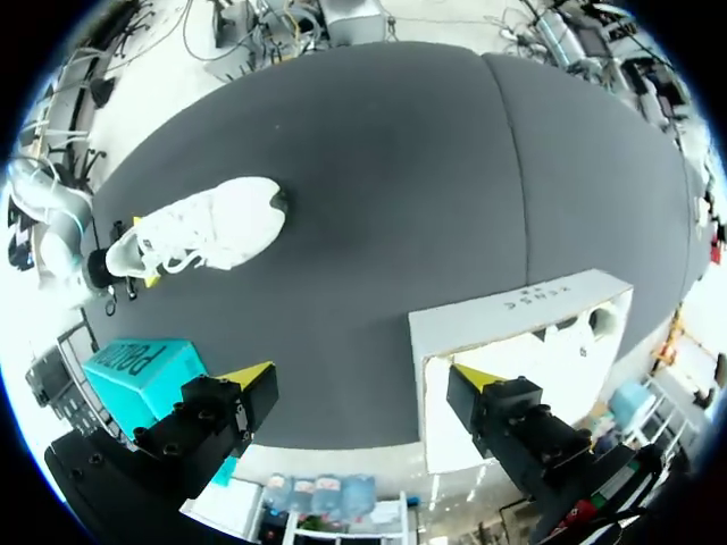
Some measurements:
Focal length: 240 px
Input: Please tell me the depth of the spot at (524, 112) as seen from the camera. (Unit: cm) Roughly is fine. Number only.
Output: 23
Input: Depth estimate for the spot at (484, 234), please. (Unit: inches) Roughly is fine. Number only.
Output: 11
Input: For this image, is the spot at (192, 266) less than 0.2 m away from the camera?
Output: no
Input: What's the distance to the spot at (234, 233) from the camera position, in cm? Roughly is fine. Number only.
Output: 23
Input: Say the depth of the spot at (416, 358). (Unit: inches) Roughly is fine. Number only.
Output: 11
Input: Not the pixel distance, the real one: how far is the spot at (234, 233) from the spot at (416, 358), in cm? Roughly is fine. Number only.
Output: 26
